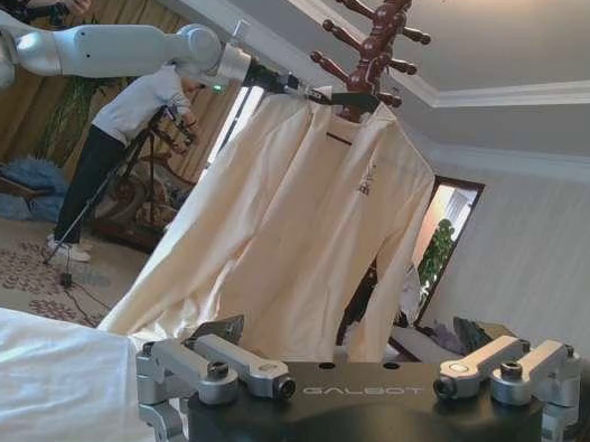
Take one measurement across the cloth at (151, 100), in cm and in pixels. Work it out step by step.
Actual size ≈ 61.7 cm
Edges: (100, 128), (180, 85)
Apparent size = sqrt((180 - 100)^2 + (128 - 85)^2) = 91 px
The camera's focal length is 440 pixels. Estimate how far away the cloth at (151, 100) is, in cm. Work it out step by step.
Distance from the camera = focal length * actual size / apparent size = 440 * 61.7 / 91 = 298.3 cm
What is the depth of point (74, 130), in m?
4.561
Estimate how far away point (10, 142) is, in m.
4.358
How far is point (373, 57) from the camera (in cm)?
111.9
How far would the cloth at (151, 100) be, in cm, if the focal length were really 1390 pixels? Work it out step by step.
Distance from the camera = focal length * actual size / apparent size = 1390 * 61.7 / 91 = 942.5 cm
